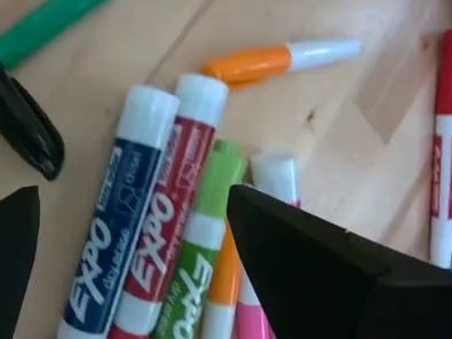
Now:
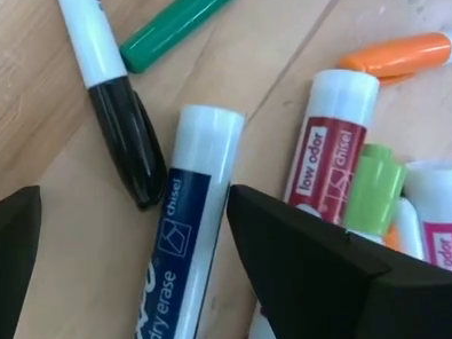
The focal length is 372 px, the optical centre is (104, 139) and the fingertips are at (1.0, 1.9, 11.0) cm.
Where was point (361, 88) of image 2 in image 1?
[212, 93]
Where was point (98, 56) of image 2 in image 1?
out of view
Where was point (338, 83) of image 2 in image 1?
[194, 87]
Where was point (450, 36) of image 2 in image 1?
[293, 48]
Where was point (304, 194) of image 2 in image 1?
[161, 183]
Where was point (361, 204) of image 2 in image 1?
[210, 192]
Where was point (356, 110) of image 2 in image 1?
[207, 112]
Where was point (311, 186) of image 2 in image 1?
[167, 177]
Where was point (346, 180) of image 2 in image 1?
[195, 172]
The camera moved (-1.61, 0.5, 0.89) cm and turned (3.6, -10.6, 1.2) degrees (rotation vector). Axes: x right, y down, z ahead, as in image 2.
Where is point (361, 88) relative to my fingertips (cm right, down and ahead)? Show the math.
Match in image 1: (212, 93)
Lens distortion: small
Without the rotation = (212, 93) rotated by (-3.6, 10.6, -1.2) degrees = (290, 111)
Parallax in x = 290 − 361 = -71 px
Pixels from centre = 290 − 104 = 186 px
Depth = (focal length × move right − pixels from centre × move ahead) ÷ parallax = (372 × (-1.61) − 186 × 0.89) ÷ (-71) = (-598.92 − 165.54) ÷ (-71) = -764.46 ÷ (-71) = 10.8 cm
Right of the camera = (x − centre x) × depth ÷ focal length = (361 − 104) × 10.8 ÷ 372 = 7.5 cm
Down from the camera = (y − centre y) × depth ÷ focal length = (88 − 139) × 10.8 ÷ 372 = -1.5 cm
From the fingertips = (right, down, depth) − fingertips = (7.5, -1.5, 10.8) − (1.0, 1.9, 11.0) = (6.5, -3.4, -0.2) cm
Between the fingers? no
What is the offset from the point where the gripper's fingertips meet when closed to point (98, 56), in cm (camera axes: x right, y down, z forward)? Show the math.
Match in image 1: out of view, so can't triangulate
Depth ≈ 10.1 cm
Right of the camera = (x − centre x) × depth ÷ focal length = (98 − 104) × 10.1 ÷ 372 = -0.2 cm
Down from the camera = (y − centre y) × depth ÷ focal length = (56 − 139) × 10.1 ÷ 372 = -2.3 cm
From the fingertips = (right, down, depth) − fingertips = (-0.2, -2.3, 10.1) − (1.0, 1.9, 11.0) = (-1.2, -4.2, -0.9) cm
Between the fingers? no
